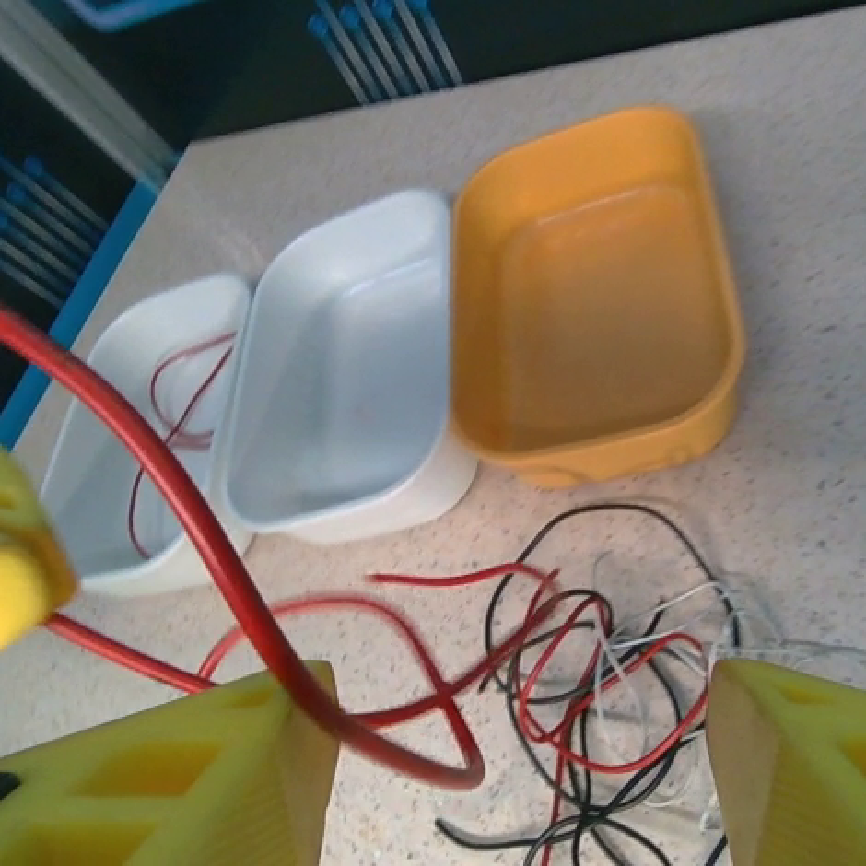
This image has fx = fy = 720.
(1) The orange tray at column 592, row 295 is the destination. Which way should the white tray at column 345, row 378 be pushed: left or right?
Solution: right
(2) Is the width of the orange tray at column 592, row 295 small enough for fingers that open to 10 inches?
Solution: Yep
